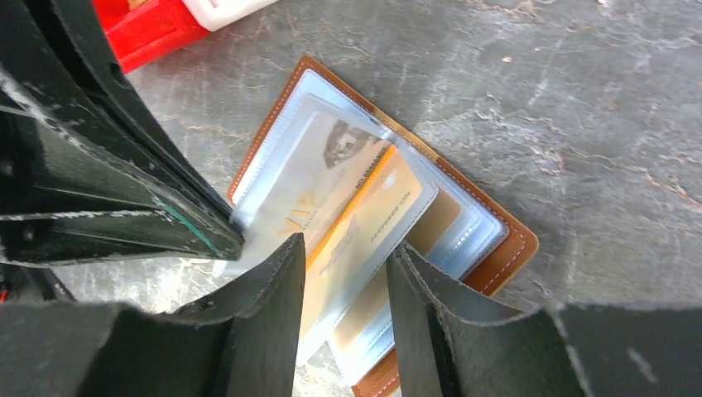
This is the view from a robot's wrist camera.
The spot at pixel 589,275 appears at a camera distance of 14.1 centimeters.
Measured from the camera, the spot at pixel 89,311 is 3.4 centimeters away.
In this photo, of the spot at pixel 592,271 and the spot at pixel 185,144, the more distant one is the spot at pixel 185,144.
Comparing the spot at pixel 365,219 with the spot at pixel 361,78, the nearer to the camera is the spot at pixel 365,219.
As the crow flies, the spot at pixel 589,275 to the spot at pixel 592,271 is 0.2 centimeters.
